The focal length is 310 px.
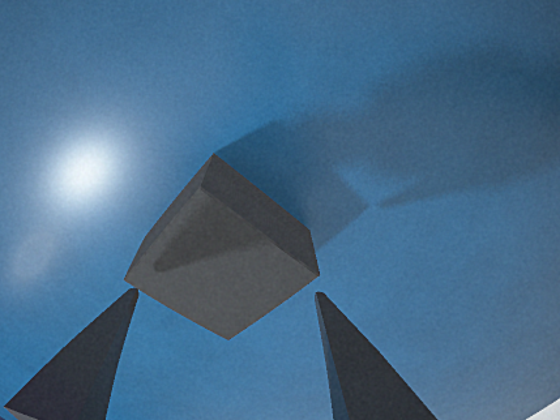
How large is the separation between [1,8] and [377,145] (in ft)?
0.666

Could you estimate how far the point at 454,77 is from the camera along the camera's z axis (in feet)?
0.404

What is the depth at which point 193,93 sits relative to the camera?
0.403 ft

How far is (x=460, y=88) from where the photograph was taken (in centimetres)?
12.6

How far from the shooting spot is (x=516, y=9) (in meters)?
0.103

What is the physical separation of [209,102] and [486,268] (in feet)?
0.682

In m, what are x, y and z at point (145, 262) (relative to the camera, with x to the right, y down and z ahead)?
(-0.057, 0.022, 0.122)

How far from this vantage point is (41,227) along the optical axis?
0.151m

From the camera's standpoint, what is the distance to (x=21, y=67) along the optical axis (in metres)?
0.104

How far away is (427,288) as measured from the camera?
0.192m

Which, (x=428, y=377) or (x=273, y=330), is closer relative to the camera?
(x=273, y=330)

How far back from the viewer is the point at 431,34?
11.3 centimetres

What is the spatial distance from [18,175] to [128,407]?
289 millimetres

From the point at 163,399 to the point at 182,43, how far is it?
312 mm

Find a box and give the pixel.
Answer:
[223,253]

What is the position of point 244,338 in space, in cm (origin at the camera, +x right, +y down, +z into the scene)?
(-2.4, 9.1, 20.6)
